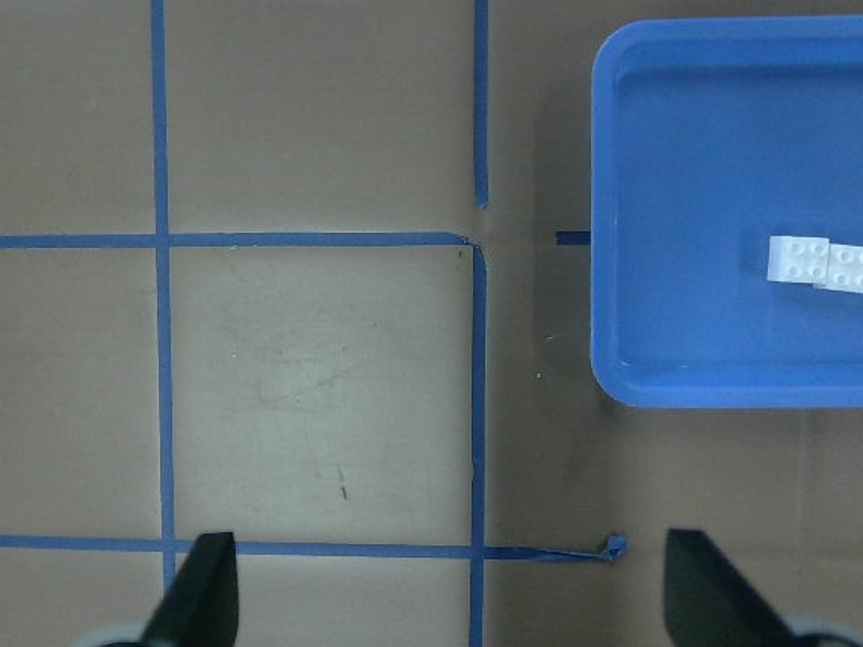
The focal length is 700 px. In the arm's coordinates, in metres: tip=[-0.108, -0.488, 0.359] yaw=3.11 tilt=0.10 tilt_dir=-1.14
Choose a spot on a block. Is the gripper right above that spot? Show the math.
Block: pixel (797, 257)
Spot straight below the gripper: (443, 352)
Error right in the image ~ 0.248 m
Error up in the image ~ 0.066 m
Image right, in the arm's axes = (cos(yaw), sin(yaw)) = (cos(3.11), sin(3.11)) = (-1.000, 0.032)
Image up, in the arm's axes = (-sin(yaw), cos(yaw)) = (-0.032, -1.000)
Move = error right * image right + error up * image up = 0.248 * (-1.000, 0.032) + 0.066 * (-0.032, -1.000) = (-0.250, -0.058) m
New position = tip + move = (-0.108, -0.488) + (-0.250, -0.058) = (-0.358, -0.546) m
Distance to move = sqrt((-0.250)**2 + (-0.058)**2) = 0.257 m
Lined up (within 0.02 m)? 0.257 >= 0.02, so no
